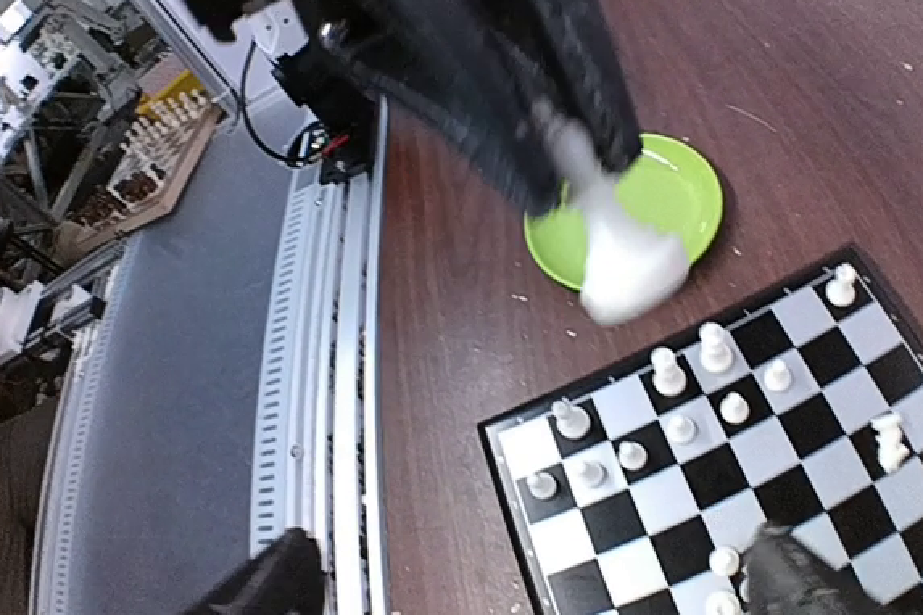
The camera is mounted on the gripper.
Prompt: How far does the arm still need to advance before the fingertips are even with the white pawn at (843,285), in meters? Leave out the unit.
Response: 0.207

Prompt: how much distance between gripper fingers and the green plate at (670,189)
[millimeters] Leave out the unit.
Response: 354

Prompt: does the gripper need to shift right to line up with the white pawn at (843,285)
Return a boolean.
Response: true

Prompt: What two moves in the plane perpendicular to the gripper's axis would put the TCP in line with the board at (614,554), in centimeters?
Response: right: 4.8; down: 16.8

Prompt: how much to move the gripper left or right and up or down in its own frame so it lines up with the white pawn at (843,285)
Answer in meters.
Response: right: 0.194; down: 0.042

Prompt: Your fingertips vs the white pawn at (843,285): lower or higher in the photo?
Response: lower

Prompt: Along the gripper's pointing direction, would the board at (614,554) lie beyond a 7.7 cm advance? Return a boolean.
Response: true

